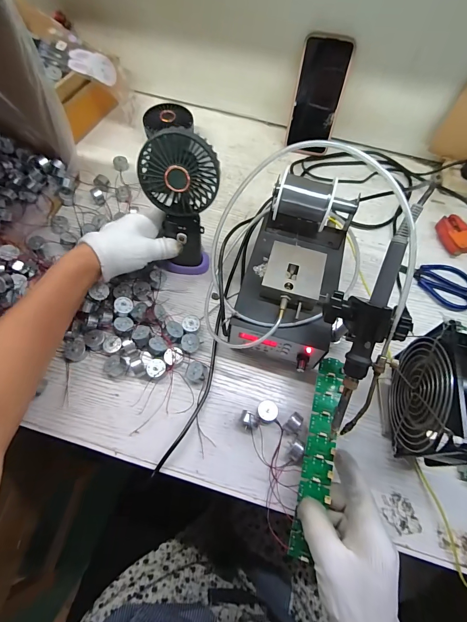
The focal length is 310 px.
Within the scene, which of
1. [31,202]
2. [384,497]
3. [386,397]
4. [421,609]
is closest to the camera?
[384,497]

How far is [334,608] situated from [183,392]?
0.24 meters

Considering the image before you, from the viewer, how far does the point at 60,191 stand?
49.2cm

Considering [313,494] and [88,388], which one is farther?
[88,388]

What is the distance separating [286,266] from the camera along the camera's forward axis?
0.36 m

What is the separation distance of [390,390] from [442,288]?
0.626ft

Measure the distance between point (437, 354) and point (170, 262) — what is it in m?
0.33

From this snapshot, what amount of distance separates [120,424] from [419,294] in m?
0.44

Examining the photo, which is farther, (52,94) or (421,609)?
(421,609)

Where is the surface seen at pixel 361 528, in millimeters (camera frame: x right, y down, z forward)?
(111, 189, 271)

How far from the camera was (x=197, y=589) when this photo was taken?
417mm

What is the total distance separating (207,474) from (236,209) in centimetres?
39.5

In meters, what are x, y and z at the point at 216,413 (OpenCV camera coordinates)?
(-0.020, 0.121, 0.367)

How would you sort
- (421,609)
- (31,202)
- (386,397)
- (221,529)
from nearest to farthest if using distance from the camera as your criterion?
(386,397) < (31,202) < (221,529) < (421,609)

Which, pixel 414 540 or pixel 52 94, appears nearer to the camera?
pixel 414 540

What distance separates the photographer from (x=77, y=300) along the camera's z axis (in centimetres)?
34.2

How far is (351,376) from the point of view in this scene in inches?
10.86

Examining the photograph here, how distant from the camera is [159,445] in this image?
13.86 inches

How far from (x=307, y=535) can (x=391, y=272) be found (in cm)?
24.5

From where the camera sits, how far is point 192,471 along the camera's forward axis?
1.115 ft

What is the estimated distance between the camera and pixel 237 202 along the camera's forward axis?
534 mm

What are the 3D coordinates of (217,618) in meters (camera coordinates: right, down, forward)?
(-0.019, 0.363, 0.369)

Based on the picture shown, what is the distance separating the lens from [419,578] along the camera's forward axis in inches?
28.89
